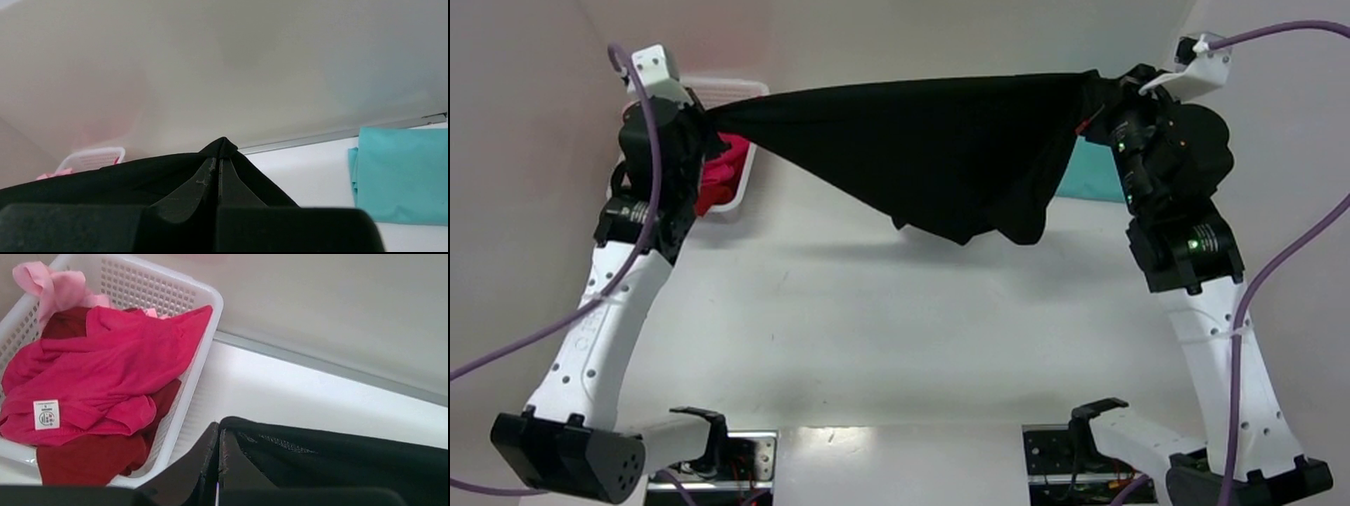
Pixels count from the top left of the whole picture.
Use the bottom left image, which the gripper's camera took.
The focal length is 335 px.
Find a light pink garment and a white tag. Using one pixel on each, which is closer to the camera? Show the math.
Light pink garment: pixel (54, 285), depth ~ 46.6 cm
White tag: pixel (47, 414), depth ~ 37.7 cm
Comparison: 37.7 < 46.6
Answer: white tag
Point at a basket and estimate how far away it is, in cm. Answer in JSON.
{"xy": [190, 294], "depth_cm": 55.2}
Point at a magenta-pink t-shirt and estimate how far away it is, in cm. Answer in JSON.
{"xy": [106, 371], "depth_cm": 44.7}
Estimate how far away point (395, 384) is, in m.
0.69
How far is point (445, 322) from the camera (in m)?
0.55
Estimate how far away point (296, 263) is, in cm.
50.2
